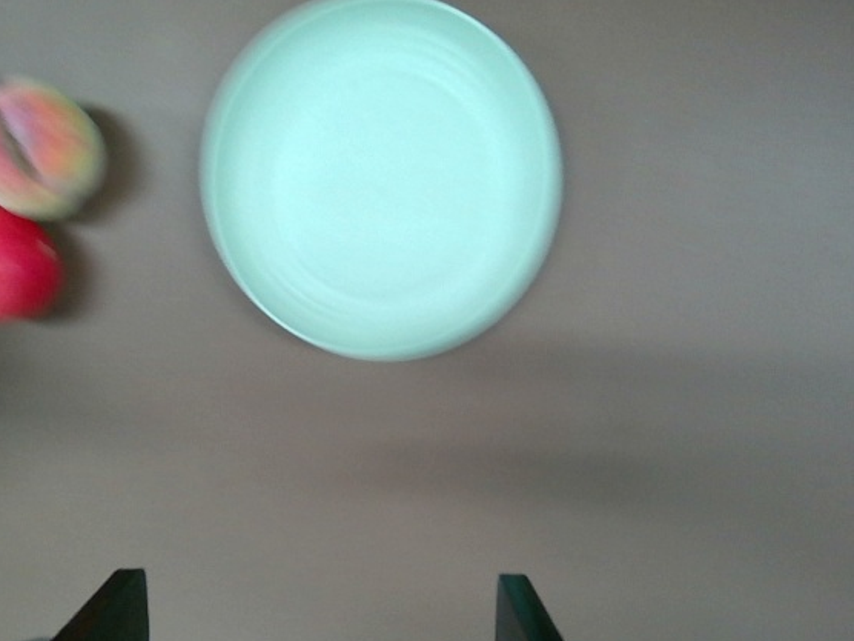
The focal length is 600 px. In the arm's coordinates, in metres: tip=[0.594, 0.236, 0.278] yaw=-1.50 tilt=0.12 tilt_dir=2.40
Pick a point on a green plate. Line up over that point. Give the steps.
Green plate: at (381, 172)
Where the gripper would land: (380, 375)
Gap right in the picture ≈ 0.002 m
Gap up in the picture ≈ 0.141 m
Picture right, in the arm's axes = (cos(yaw), sin(yaw)) = (cos(-1.50), sin(-1.50)) = (0.071, -0.997)
Picture up, in the arm's axes = (-sin(yaw), cos(yaw)) = (0.997, 0.071)
Move = gap right * picture right + gap up * picture up = 0.002 * (0.071, -0.997) + 0.141 * (0.997, 0.071) = (0.141, 0.008) m
Goal = tip + move = (0.594, 0.236) + (0.141, 0.008) = (0.735, 0.244) m
Length of the move = sqrt(0.141^2 + 0.008^2) = 0.141 m
Lined up before the move (within 0.02 m)? 0.141 >= 0.02, so no
